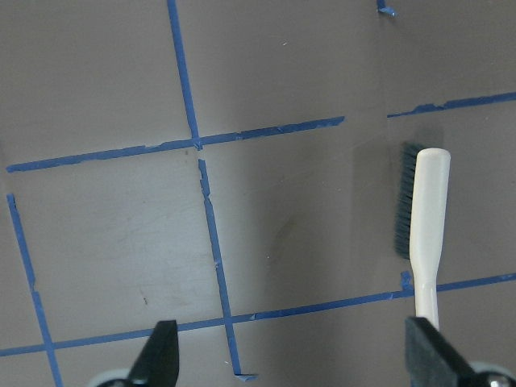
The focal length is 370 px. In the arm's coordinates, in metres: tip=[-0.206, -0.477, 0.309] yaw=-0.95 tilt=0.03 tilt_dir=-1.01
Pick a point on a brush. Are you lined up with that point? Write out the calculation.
Brush: at (423, 193)
Going straight down, the gripper lands at: (263, 211)
Gap right in the image ≈ 0.180 m
Gap up in the image ≈ 0.025 m
Image right, in the arm's axes = (cos(yaw), sin(yaw)) = (cos(-0.95), sin(-0.95)) = (0.582, -0.813)
Image up, in the arm's axes = (-sin(yaw), cos(yaw)) = (0.813, 0.582)
Move = gap right × image right + gap up × image up = 0.180 × (0.582, -0.813) + 0.025 × (0.813, 0.582) = (0.125, -0.132) m
Goal = tip + move = (-0.206, -0.477) + (0.125, -0.132) = (-0.081, -0.609) m
Distance to move = √(0.125² + (-0.132)²) = 0.182 m
Lined up (within 0.02 m)? 0.182 ≥ 0.02, so no
